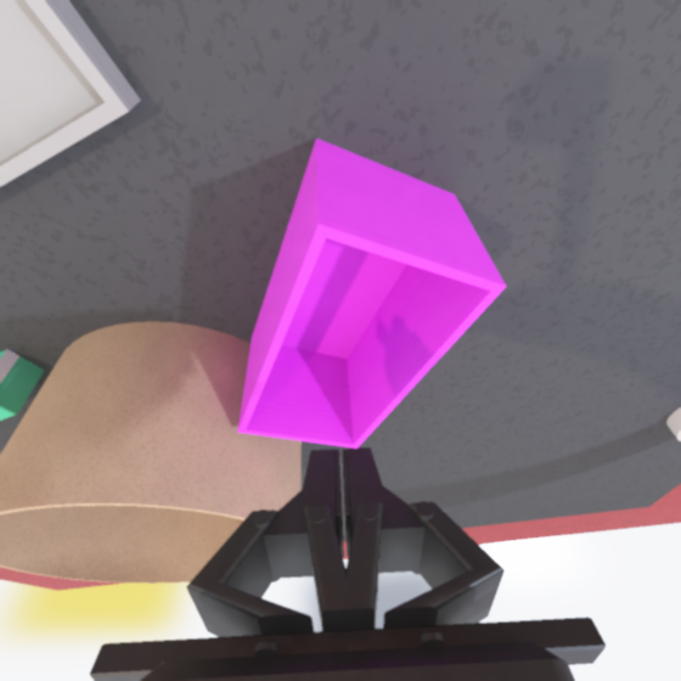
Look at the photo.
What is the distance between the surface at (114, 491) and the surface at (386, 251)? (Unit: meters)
0.168
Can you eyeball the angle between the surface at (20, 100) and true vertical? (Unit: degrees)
90
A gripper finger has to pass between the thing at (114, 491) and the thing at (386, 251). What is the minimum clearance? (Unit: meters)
0.005
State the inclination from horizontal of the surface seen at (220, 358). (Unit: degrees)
90
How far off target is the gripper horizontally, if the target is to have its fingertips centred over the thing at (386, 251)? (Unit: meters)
0.020
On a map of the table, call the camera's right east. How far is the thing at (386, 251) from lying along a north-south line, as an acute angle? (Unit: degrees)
25
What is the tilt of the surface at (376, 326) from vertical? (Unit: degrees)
1
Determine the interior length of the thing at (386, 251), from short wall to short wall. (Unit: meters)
0.137
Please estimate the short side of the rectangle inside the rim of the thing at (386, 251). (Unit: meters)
0.070
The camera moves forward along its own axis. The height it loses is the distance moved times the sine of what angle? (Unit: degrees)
42
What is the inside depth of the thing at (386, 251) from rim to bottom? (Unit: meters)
0.072
